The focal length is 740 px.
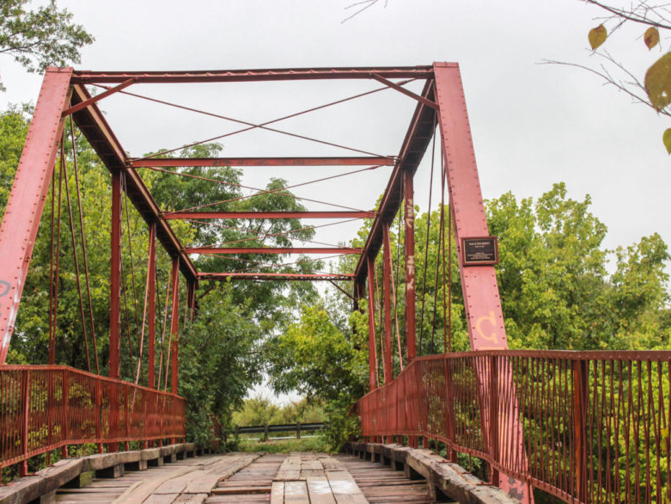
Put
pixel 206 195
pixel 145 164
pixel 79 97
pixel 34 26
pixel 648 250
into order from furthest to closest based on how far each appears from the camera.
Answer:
pixel 206 195, pixel 648 250, pixel 34 26, pixel 145 164, pixel 79 97

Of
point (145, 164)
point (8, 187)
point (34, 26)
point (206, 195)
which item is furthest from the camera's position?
point (206, 195)

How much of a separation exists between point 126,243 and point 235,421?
2565cm

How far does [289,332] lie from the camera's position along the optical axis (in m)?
27.3

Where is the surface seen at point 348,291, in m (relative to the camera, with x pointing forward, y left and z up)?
(33.66, -0.59, -1.78)

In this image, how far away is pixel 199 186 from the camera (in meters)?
38.5

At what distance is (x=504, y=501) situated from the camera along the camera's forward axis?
14.2 feet

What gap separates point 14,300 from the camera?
699 centimetres

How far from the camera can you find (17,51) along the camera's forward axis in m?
26.2

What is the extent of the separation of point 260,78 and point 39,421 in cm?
516

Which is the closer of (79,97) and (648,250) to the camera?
(79,97)

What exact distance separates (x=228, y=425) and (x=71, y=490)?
64.9 ft

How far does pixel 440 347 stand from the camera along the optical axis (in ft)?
72.2

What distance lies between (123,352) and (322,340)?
8323 millimetres

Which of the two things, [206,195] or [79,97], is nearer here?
[79,97]

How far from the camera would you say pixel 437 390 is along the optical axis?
707 cm

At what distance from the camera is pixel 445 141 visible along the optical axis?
8114mm

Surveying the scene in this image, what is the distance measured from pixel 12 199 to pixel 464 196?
187 inches

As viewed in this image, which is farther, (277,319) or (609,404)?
(277,319)

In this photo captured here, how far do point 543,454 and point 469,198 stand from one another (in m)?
3.81

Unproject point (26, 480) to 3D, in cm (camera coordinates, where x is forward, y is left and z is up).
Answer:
(578, 243, -179)

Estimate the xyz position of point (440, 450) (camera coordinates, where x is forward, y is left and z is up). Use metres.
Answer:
(11.88, -1.68, -3.18)

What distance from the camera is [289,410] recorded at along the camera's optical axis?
4335cm
